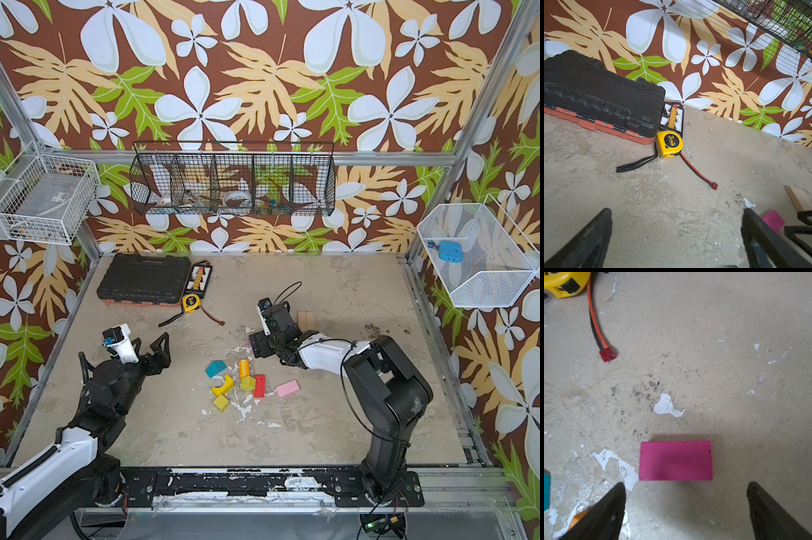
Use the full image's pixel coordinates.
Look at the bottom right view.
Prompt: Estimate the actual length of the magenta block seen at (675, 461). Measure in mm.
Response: Approximately 60 mm.

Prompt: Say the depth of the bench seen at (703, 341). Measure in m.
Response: Approximately 0.166 m.

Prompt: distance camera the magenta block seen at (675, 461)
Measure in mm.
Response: Approximately 124 mm.

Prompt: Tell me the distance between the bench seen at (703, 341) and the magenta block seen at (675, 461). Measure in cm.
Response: Approximately 11.9 cm.

